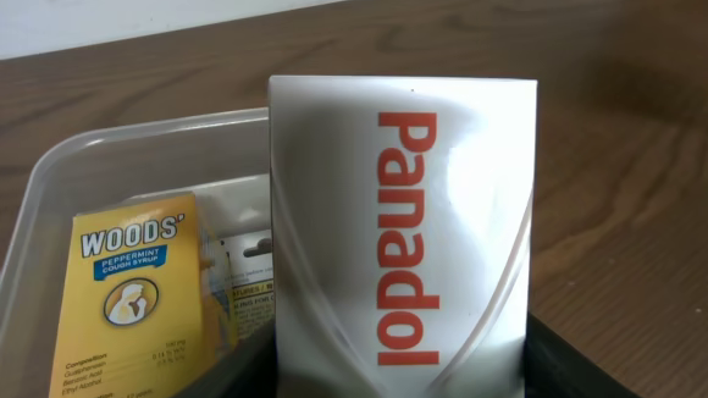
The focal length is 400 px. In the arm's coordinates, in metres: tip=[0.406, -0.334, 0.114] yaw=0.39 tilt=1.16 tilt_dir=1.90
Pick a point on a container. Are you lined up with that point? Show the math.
Container: at (199, 154)
Spot straight below the gripper: (389, 333)
Gap right in the picture ≈ -0.075 m
Gap up in the picture ≈ 0.078 m
Picture right, in the arm's axes = (cos(yaw), sin(yaw)) = (cos(0.39), sin(0.39)) = (0.925, 0.380)
Picture up, in the arm's axes = (-sin(yaw), cos(yaw)) = (-0.380, 0.925)
Move = gap right * picture right + gap up * picture up = -0.075 * (0.925, 0.380) + 0.078 * (-0.380, 0.925) = (-0.099, 0.044) m
New position = tip + move = (0.406, -0.334) + (-0.099, 0.044) = (0.307, -0.290) m
Length of the move = sqrt((-0.099)^2 + 0.044^2) = 0.108 m
Lined up (within 0.02 m)? 0.108 >= 0.02, so no
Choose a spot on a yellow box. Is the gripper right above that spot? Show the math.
Yellow box: at (148, 321)
Spot straight below the gripper: (389, 333)
Gap right in the picture ≈ -0.070 m
Gap up in the picture ≈ 0.011 m
Picture right, in the arm's axes = (cos(yaw), sin(yaw)) = (cos(0.39), sin(0.39)) = (0.925, 0.380)
Picture up, in the arm's axes = (-sin(yaw), cos(yaw)) = (-0.380, 0.925)
Move = gap right * picture right + gap up * picture up = -0.070 * (0.925, 0.380) + 0.011 * (-0.380, 0.925) = (-0.069, -0.016) m
New position = tip + move = (0.406, -0.334) + (-0.069, -0.016) = (0.337, -0.350) m
Length of the move = sqrt((-0.069)^2 + (-0.016)^2) = 0.071 m
Lined up (within 0.02 m)? 0.071 >= 0.02, so no
